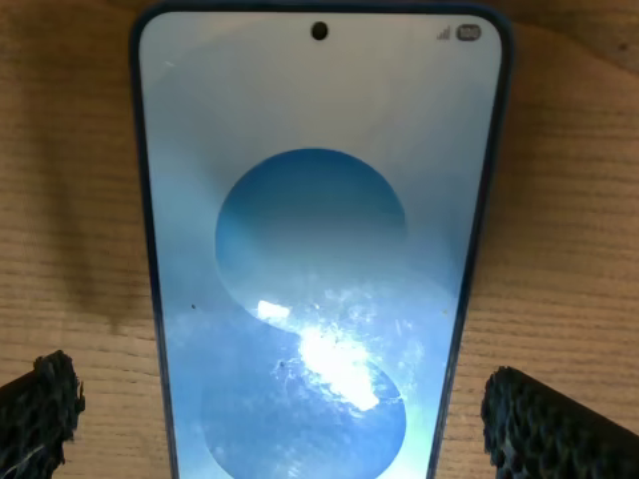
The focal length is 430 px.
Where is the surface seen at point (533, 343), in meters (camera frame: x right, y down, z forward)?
(0.057, 0.028, 0.122)

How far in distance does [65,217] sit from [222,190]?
0.042 meters

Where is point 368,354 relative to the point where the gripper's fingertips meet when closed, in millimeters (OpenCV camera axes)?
(22, -5, 15)

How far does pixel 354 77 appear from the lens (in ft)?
0.282

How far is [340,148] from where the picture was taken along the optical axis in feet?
0.298

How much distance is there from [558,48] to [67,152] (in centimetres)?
11.1

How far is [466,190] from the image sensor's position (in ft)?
0.317

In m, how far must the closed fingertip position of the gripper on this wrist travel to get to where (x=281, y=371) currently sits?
0.015

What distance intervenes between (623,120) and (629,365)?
6.9 cm

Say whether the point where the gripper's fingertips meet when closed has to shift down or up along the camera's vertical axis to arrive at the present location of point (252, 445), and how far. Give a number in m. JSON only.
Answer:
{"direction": "down", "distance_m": 0.023}

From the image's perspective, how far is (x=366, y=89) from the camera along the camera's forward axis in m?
0.087

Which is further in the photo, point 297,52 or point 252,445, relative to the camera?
point 252,445

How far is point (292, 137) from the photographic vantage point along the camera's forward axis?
0.293 feet

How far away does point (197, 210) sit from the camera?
3.68 inches

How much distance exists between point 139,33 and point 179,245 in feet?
0.145

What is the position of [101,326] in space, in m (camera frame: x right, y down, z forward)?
(-0.059, 0.023, 0.111)

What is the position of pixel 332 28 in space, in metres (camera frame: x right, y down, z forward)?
(0.002, -0.040, 0.083)

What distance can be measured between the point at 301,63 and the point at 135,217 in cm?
5.3

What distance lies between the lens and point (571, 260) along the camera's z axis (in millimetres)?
114

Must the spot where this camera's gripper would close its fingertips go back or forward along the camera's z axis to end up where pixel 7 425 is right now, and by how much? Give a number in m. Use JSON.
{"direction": "back", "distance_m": 0.023}

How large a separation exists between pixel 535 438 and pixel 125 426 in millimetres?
107

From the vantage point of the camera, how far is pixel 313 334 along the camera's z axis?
10.7 cm

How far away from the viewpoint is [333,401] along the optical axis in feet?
0.374

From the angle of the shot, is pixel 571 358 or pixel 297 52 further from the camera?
pixel 571 358
